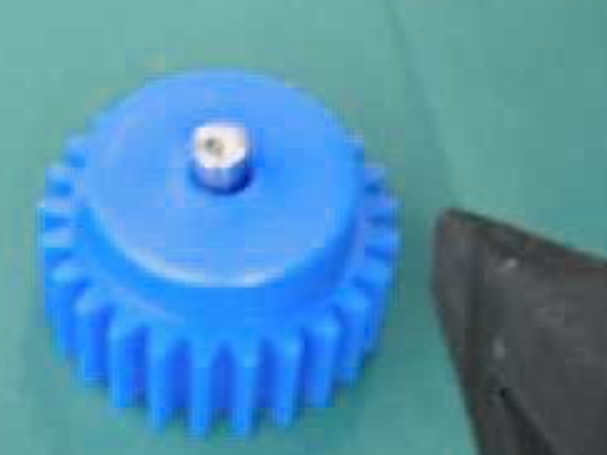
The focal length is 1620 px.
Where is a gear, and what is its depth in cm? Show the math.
Pixel: (218, 228)
Edges: (41, 252), (395, 252)
Apparent size = 395 - 41 = 354 px
True size ≈ 7.7 cm
Depth = focal length · true size / apparent size = 1620 · 7.7 / 354 = 35.2 cm
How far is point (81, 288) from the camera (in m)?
0.349
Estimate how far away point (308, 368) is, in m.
0.350
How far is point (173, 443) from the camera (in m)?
0.354
